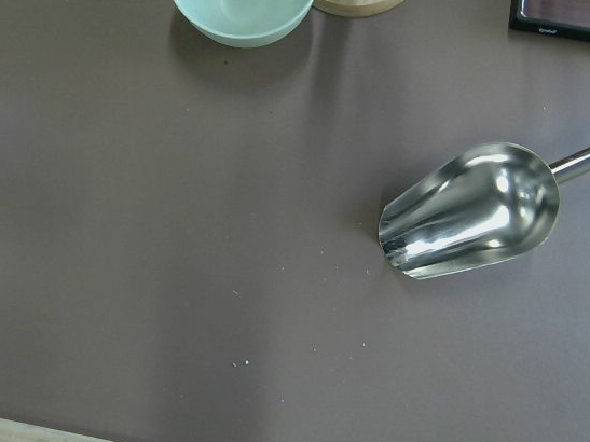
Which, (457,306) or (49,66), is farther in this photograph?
(49,66)

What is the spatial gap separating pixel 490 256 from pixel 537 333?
0.084 meters

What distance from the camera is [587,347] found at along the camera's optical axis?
433 mm

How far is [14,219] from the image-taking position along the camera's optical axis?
0.451 metres

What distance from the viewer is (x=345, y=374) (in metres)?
0.432

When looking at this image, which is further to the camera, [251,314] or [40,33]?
[40,33]

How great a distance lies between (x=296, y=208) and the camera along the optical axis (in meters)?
0.451

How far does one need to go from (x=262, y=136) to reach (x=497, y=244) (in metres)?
0.226

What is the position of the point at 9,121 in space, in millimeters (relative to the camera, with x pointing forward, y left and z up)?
(463, 267, 93)

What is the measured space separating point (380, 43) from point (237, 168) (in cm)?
18.1

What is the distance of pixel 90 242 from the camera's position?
1.468ft

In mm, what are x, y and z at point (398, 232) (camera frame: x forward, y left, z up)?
(432, -90, -10)

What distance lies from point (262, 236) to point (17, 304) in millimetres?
224

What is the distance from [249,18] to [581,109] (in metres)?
0.322

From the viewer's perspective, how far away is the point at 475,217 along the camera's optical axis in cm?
42.2

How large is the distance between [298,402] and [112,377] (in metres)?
0.161

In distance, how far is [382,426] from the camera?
16.77 inches

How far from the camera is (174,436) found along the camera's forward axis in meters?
0.425

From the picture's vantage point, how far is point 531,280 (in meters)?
0.441

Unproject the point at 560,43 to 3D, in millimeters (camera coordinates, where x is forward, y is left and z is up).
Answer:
(470, -252, 169)

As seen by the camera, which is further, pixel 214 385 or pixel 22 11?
pixel 22 11
